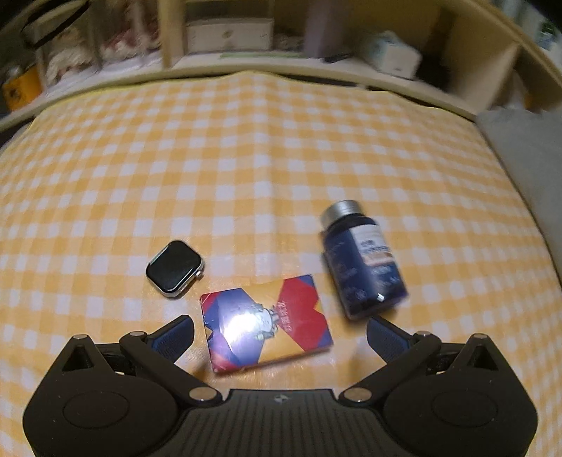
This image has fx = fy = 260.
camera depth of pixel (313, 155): 0.289 m.
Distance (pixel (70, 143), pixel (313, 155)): 0.342 m.
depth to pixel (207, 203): 0.242 m.
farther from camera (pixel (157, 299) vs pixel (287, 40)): Pixel (287, 40).
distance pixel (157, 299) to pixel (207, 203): 0.102 m.
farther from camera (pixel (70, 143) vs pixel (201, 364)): Pixel (70, 143).
